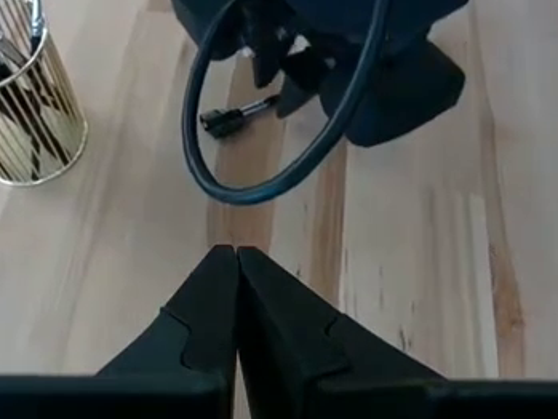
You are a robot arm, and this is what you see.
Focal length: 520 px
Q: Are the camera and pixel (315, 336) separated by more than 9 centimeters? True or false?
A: False.
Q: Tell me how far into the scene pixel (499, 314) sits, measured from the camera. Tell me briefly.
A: Approximately 32.3 centimeters.
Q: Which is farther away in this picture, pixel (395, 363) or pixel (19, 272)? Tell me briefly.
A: I think pixel (19, 272).
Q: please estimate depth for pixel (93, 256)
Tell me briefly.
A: Approximately 31.6 centimeters.
